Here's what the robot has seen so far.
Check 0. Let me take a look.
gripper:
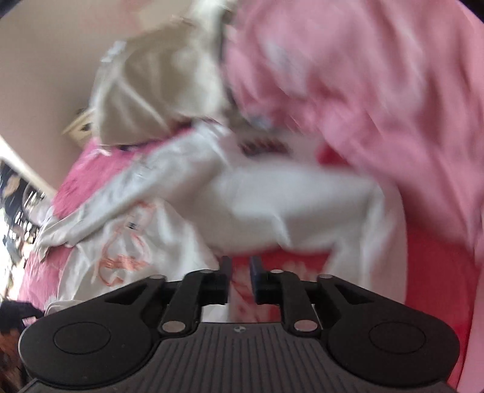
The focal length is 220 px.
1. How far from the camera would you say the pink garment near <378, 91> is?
0.104 meters
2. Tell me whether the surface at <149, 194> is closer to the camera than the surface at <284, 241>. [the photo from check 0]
No
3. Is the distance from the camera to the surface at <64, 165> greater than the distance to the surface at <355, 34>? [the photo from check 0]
Yes
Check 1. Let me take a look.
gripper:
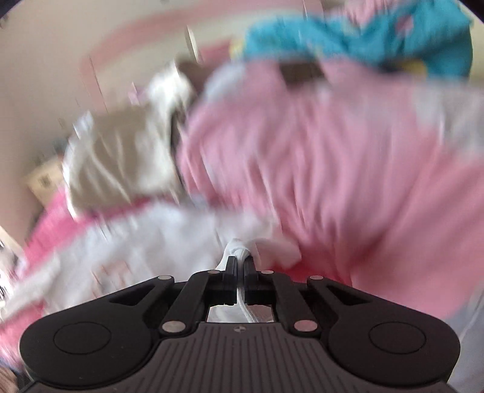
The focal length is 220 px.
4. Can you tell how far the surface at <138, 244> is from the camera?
0.466 meters
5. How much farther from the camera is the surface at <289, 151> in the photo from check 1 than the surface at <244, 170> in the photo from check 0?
0.057 meters
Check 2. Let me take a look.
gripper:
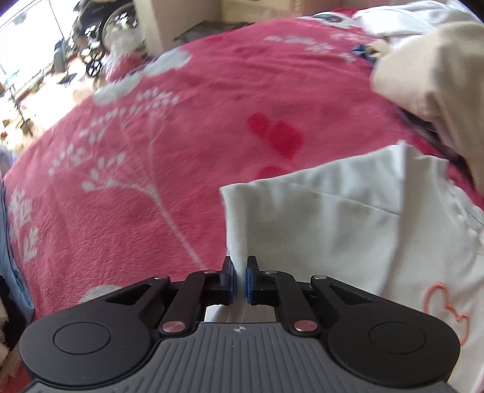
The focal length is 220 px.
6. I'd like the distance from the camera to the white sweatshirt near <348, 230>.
0.174 meters
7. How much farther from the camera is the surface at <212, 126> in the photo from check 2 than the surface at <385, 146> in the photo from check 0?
0.077 meters
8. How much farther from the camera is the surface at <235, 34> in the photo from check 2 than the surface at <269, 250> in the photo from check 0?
0.156 meters
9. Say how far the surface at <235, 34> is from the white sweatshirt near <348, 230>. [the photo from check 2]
0.447 meters
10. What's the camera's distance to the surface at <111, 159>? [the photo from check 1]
0.537 meters
